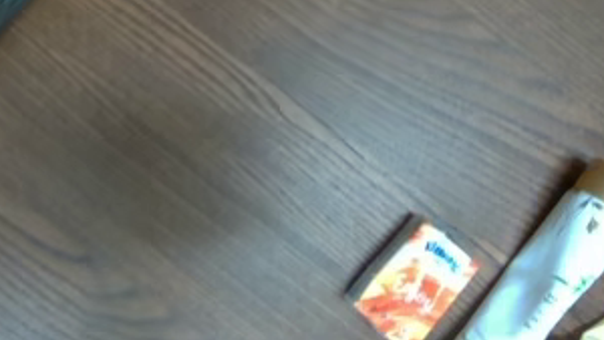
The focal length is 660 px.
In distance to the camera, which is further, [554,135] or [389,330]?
[554,135]

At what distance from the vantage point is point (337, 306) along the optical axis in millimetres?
455

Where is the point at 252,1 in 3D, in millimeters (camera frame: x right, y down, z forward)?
(-34, -115, 436)

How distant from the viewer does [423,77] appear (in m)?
0.453

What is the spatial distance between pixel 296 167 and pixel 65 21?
183 millimetres

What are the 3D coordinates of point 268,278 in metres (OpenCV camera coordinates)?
(-0.023, 0.072, 0.448)

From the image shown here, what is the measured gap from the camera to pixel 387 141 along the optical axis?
452mm

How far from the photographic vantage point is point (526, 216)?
46.7 centimetres

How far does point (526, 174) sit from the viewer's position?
465 mm

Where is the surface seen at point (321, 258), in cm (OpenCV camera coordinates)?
(1.3, 5.9, 45.2)

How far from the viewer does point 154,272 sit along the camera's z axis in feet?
1.440

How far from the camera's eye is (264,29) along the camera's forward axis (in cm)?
43.8

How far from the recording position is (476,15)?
1.493 feet

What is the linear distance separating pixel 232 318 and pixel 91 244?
106mm

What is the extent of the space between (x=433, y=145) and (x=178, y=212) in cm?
18.0

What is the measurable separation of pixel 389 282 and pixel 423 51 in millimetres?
159

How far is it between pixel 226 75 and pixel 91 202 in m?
0.123

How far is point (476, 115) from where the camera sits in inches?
18.06

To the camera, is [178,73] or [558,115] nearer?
[178,73]

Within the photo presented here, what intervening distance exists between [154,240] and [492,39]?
27.1 centimetres
